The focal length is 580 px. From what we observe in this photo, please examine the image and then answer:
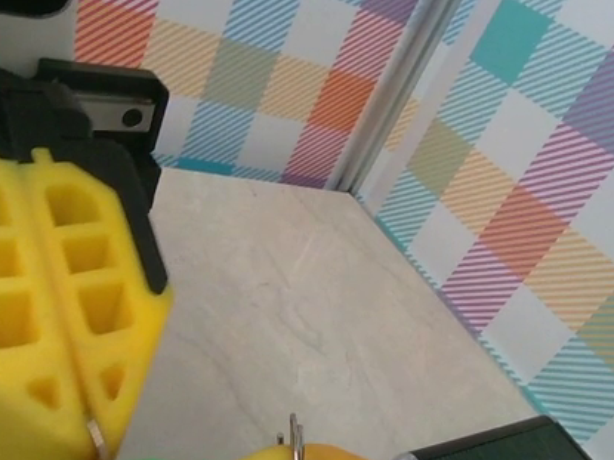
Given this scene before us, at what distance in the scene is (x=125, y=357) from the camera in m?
0.109

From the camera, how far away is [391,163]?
91.1 cm

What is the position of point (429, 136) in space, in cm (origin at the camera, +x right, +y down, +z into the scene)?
(17.7, -13.4, 85.4)

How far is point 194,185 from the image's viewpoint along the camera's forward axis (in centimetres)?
73.1

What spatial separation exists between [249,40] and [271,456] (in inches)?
28.61

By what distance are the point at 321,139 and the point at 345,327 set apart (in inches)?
15.16

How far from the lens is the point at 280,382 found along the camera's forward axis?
0.503 metres

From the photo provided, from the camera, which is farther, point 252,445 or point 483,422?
point 483,422

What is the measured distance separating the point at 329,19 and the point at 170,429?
0.580 metres

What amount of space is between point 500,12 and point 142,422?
668 mm

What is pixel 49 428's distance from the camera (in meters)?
0.096

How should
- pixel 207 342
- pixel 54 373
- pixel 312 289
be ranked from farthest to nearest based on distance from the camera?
pixel 312 289
pixel 207 342
pixel 54 373

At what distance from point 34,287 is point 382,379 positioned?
0.497 meters

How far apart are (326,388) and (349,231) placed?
32.2cm

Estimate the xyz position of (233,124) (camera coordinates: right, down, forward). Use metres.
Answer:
(-0.104, -0.146, 0.819)

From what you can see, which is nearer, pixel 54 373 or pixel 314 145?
pixel 54 373

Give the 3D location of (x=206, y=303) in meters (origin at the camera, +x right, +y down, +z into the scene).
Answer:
(-0.096, 0.071, 0.548)

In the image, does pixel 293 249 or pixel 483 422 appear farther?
pixel 293 249

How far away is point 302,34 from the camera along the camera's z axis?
0.784 m

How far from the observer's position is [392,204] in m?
0.899

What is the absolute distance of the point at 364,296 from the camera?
68.3 cm

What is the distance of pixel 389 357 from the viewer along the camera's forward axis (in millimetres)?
604

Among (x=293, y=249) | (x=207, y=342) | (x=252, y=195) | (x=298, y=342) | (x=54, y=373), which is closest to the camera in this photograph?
(x=54, y=373)
